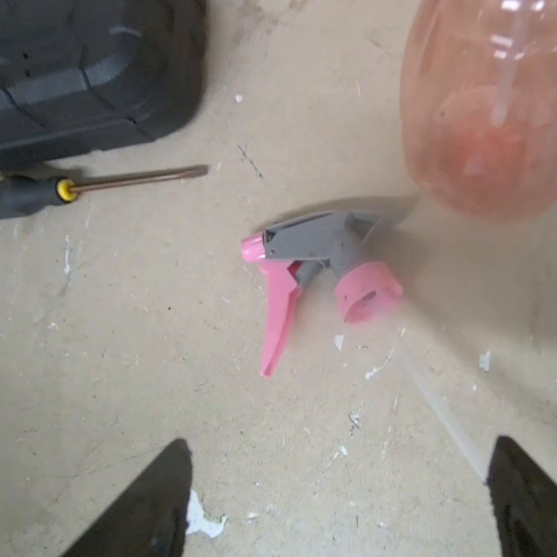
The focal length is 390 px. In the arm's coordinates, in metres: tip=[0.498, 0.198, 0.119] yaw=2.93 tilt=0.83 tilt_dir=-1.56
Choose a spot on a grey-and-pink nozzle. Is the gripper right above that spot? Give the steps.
Grey-and-pink nozzle: at (312, 237)
Going straight down, the gripper lands at: (388, 426)
Error right in the image ≈ -0.034 m
Error up in the image ≈ 0.086 m
Image right, in the arm's axes = (cos(yaw), sin(yaw)) = (cos(2.93), sin(2.93)) = (-0.978, 0.210)
Image up, in the arm's axes = (-sin(yaw), cos(yaw)) = (-0.210, -0.978)
Move = error right * image right + error up * image up = -0.034 * (-0.978, 0.210) + 0.086 * (-0.210, -0.978) = (0.015, -0.091) m
Target = tip + move = (0.498, 0.198) + (0.015, -0.091) = (0.513, 0.107) m
Distance to move = sqrt(0.015^2 + (-0.091)^2) = 0.092 m
Lined up (within 0.02 m)? 0.092 >= 0.02, so no
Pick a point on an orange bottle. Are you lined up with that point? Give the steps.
Orange bottle: at (519, 72)
Going straight down, the gripper lands at: (388, 426)
Error right in the image ≈ 0.055 m
Error up in the image ≈ 0.100 m
Image right, in the arm's axes = (cos(yaw), sin(yaw)) = (cos(2.93), sin(2.93)) = (-0.978, 0.210)
Image up, in the arm's axes = (-sin(yaw), cos(yaw)) = (-0.210, -0.978)
Move = error right * image right + error up * image up = 0.055 * (-0.978, 0.210) + 0.100 * (-0.210, -0.978) = (-0.075, -0.086) m
Target = tip + move = (0.498, 0.198) + (-0.075, -0.086) = (0.423, 0.112) m
Distance to move = sqrt((-0.075)^2 + (-0.086)^2) = 0.114 m
Lined up (within 0.02 m)? 0.114 >= 0.02, so no
